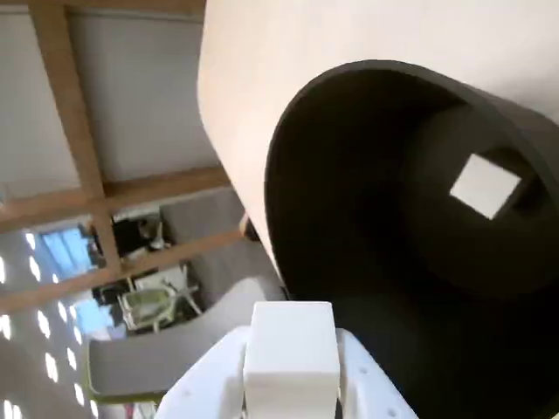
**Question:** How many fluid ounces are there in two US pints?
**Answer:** There are 32 US fluid ounces in two US pints.

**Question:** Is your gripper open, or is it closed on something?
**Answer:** It is closed on a small block.

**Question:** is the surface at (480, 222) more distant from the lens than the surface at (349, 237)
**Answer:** nope

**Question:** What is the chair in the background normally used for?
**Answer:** Sitting on

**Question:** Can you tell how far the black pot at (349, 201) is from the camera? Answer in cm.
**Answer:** Approximately 19.5 centimetres.

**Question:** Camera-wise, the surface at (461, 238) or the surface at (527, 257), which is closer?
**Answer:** Looks like the surface at (527, 257).

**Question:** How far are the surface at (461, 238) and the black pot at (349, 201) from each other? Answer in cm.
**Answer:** The distance is about 6.6 centimetres.

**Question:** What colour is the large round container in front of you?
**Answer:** The container is black.

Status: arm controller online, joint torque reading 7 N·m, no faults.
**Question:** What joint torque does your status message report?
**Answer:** The reported joint torque is 7 N·m.

